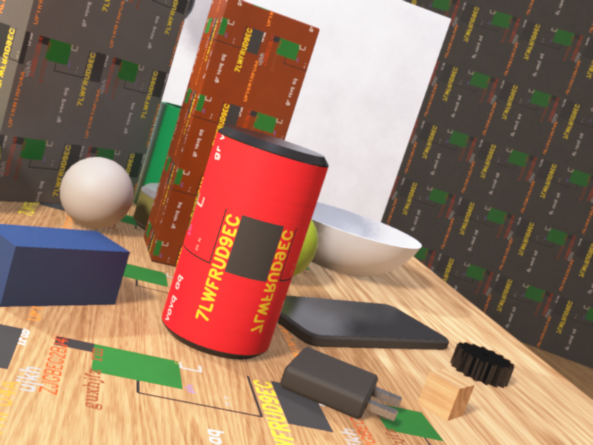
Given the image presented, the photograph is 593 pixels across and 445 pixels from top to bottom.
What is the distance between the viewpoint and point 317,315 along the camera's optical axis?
0.510 m

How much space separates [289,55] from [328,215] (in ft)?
0.986

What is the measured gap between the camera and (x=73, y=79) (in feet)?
1.920

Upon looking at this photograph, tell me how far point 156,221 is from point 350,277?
0.734 ft

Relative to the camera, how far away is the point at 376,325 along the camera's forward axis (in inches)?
21.05

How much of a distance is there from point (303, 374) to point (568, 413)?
0.230m

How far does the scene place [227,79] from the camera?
52.0cm

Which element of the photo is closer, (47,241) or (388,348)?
(47,241)

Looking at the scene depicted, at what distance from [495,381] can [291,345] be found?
15.6 cm

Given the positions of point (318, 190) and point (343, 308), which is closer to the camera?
point (318, 190)

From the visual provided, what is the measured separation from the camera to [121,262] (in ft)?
1.376

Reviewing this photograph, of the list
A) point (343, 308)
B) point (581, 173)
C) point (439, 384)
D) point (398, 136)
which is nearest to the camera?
point (439, 384)

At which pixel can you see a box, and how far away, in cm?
(222, 91), 52.1 cm

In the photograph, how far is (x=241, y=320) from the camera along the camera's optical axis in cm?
39.4

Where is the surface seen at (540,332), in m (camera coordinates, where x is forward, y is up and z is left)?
(3.535, -0.541, -1.201)

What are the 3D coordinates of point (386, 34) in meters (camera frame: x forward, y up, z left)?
(1.071, 0.280, -0.134)

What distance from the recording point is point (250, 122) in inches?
20.98

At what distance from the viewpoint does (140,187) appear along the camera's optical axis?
713 mm

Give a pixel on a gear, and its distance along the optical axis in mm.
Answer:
(482, 365), 505 mm
